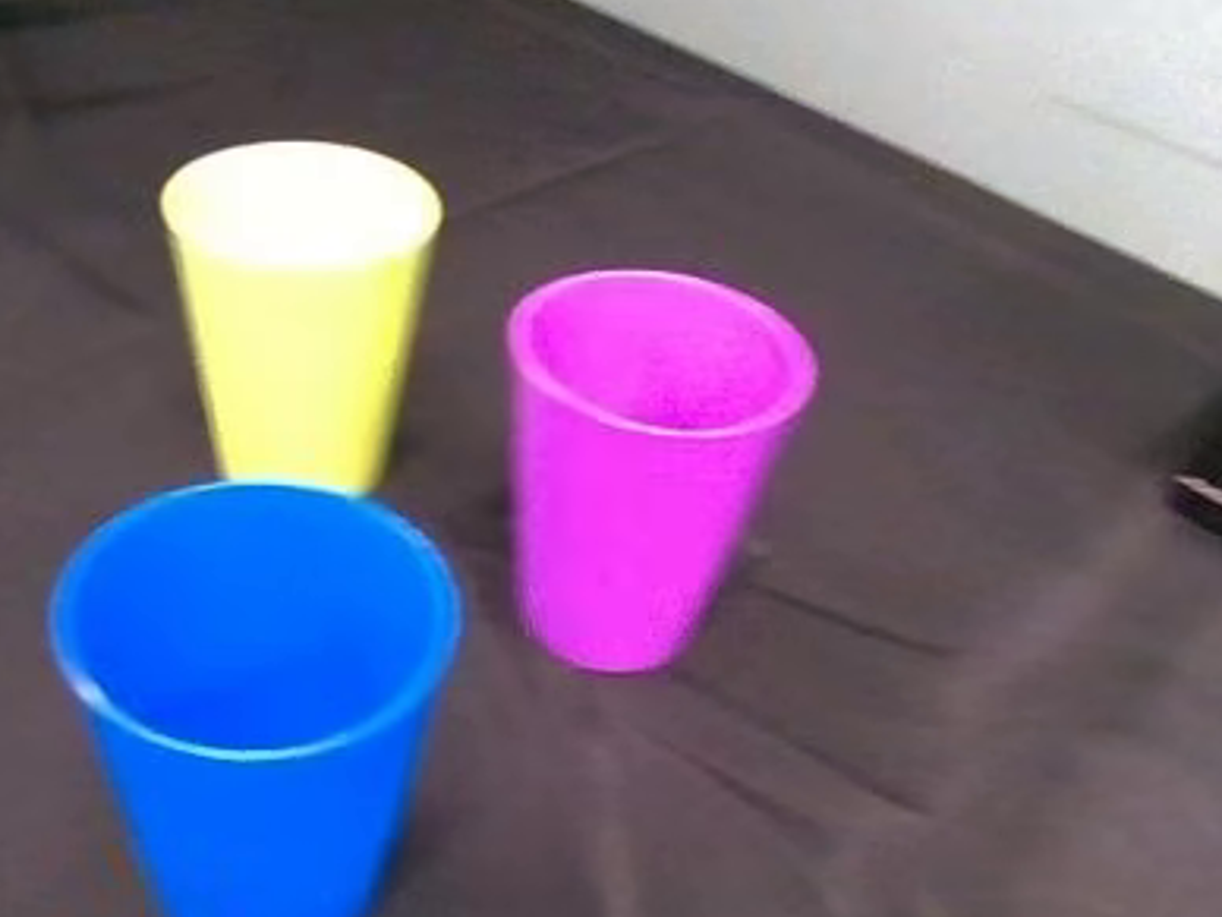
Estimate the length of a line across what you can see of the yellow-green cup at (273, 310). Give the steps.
Actual span: about 5.8 cm
Endpoints: (181, 301), (416, 326)
Apparent span = sqrt((416 - 181)^2 + (326 - 301)^2) = 236 px
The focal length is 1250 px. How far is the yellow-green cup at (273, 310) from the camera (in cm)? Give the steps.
Distance = focal length * actual span / apparent span = 1250 * 5.8 / 236 = 30.7 cm
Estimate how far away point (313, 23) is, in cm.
60.0
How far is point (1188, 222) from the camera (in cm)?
73.1
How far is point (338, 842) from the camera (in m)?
0.213
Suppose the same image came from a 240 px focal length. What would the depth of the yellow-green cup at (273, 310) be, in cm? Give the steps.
Distance = focal length * actual span / apparent span = 240 * 5.8 / 236 = 5.9 cm
